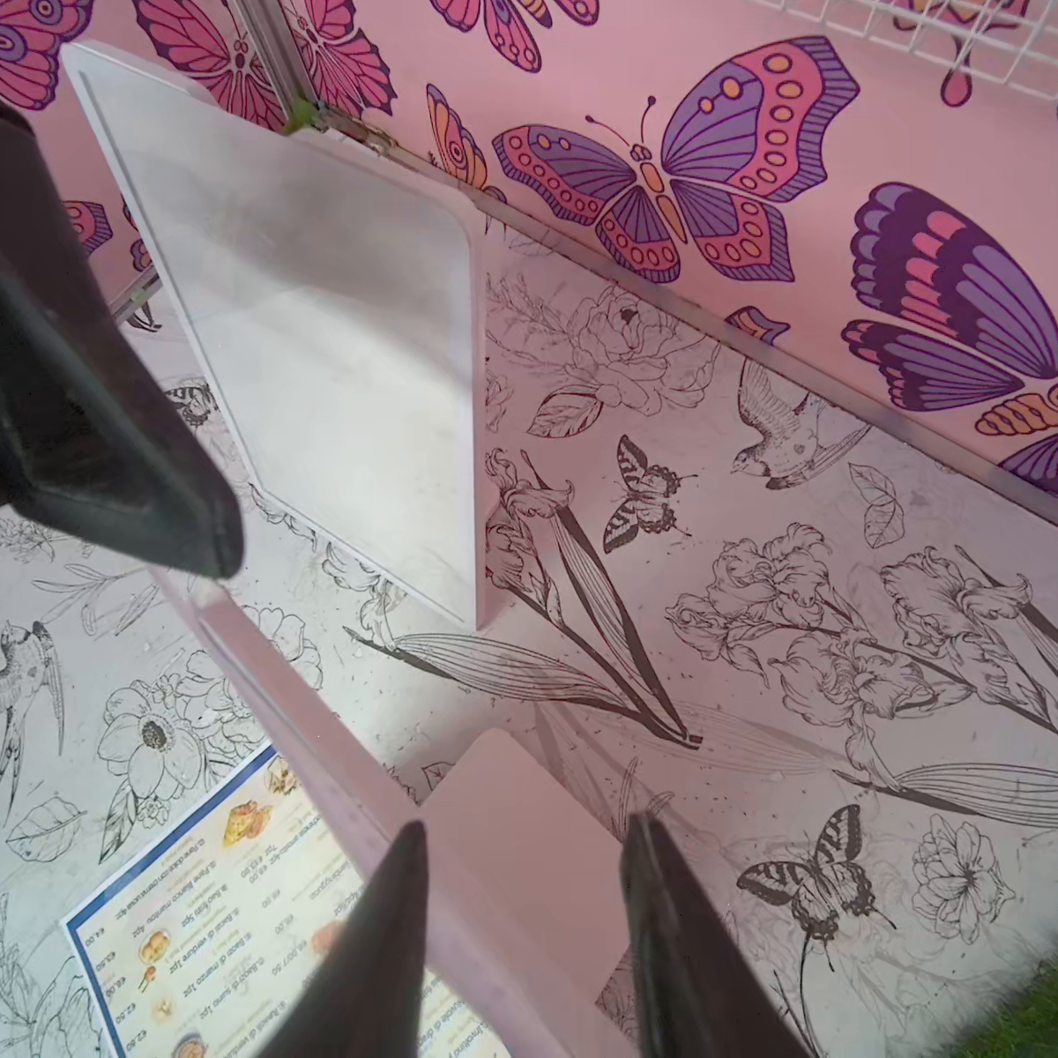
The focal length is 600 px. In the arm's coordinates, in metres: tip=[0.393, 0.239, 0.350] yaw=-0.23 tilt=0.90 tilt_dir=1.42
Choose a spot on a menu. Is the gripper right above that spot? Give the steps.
Menu: pixel (204, 935)
Where the gripper would land: (580, 824)
Offset right in the picture ≈ -0.256 m
Offset up in the picture ≈ -0.064 m
Picture right, in the arm's axes = (cos(yaw), sin(yaw)) = (cos(-0.23), sin(-0.23)) = (0.974, -0.228)
Picture up, in the arm's axes = (-sin(yaw), cos(yaw)) = (0.228, 0.974)
Move = offset right * picture right + offset up * picture up = -0.256 * (0.974, -0.228) + (-0.064) * (0.228, 0.974) = (-0.264, -0.004) m
Goal = tip + move = (0.393, 0.239) + (-0.264, -0.004) = (0.129, 0.235) m
Length of the move = sqrt((-0.264)^2 + (-0.004)^2) = 0.264 m
Lined up (within 0.02 m)? 0.264 >= 0.02, so no
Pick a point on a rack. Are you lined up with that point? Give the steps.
Rack: pixel (1027, 46)
Where the gripper would land: (580, 824)
Offset right in the picture ≈ 0.235 m
Offset up in the picture ≈ 0.325 m
Picture right, in the arm's axes = (cos(yaw), sin(yaw)) = (cos(-0.23), sin(-0.23)) = (0.974, -0.228)
Picture up, in the arm's axes = (-sin(yaw), cos(yaw)) = (0.228, 0.974)
Move = offset right * picture right + offset up * picture up = 0.235 * (0.974, -0.228) + 0.325 * (0.228, 0.974) = (0.303, 0.263) m
Goal = tip + move = (0.393, 0.239) + (0.303, 0.263) = (0.696, 0.502) m
Length of the move = sqrt(0.303^2 + 0.263^2) = 0.401 m
Lined up (within 0.02 m)? 0.401 >= 0.02, so no
